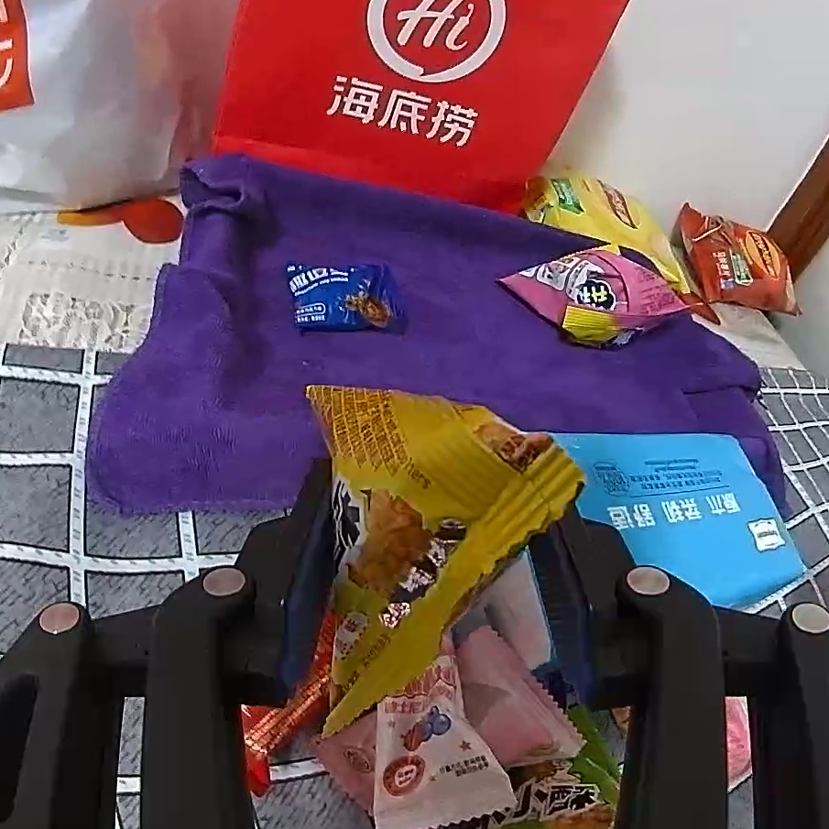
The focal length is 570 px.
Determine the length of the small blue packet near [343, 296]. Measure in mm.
57mm

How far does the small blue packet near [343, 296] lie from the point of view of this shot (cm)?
29.1cm

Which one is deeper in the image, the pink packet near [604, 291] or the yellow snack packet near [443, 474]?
the pink packet

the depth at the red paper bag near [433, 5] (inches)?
11.5in

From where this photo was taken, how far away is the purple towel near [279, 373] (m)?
0.252m

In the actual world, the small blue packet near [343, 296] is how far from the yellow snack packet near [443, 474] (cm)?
20.6cm

